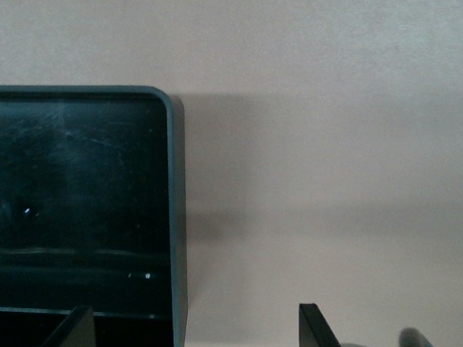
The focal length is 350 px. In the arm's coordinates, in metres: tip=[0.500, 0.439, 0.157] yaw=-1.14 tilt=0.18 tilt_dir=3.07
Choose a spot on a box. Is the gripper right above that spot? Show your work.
Box: at (58, 182)
Spot straight below the gripper: (221, 201)
Error right in the picture ≈ -0.144 m
Error up in the picture ≈ 0.022 m
Picture right, in the arm's axes = (cos(yaw), sin(yaw)) = (cos(-1.14), sin(-1.14)) = (0.418, -0.909)
Picture up, in the arm's axes = (-sin(yaw), cos(yaw)) = (0.909, 0.418)
Move = error right × picture right + error up × picture up = -0.144 × (0.418, -0.909) + 0.022 × (0.909, 0.418) = (-0.040, 0.140) m
Target = tip + move = (0.500, 0.439) + (-0.040, 0.140) = (0.460, 0.579) m
Distance to move = √((-0.040)² + 0.140²) = 0.146 m
Lined up (within 0.02 m)? 0.146 ≥ 0.02, so no
